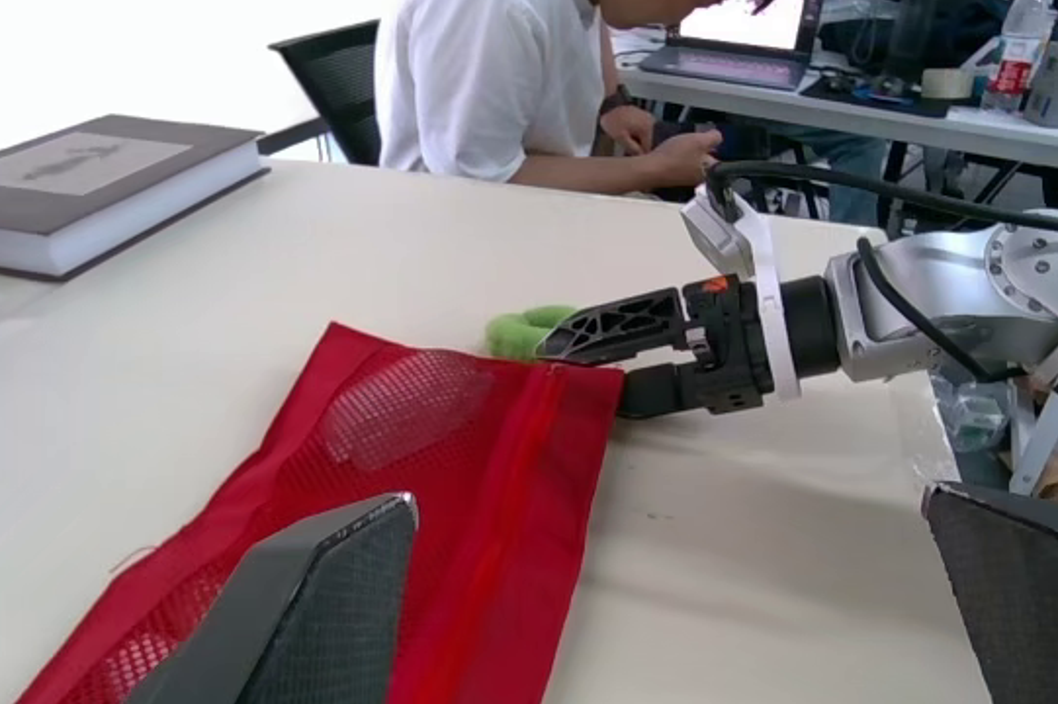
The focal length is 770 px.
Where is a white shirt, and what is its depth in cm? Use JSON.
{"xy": [489, 77], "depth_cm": 83.0}
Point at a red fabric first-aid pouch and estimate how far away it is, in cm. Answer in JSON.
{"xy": [493, 442], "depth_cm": 36.6}
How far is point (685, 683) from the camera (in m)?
0.29
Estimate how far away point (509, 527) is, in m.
0.32
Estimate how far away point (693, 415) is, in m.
0.42
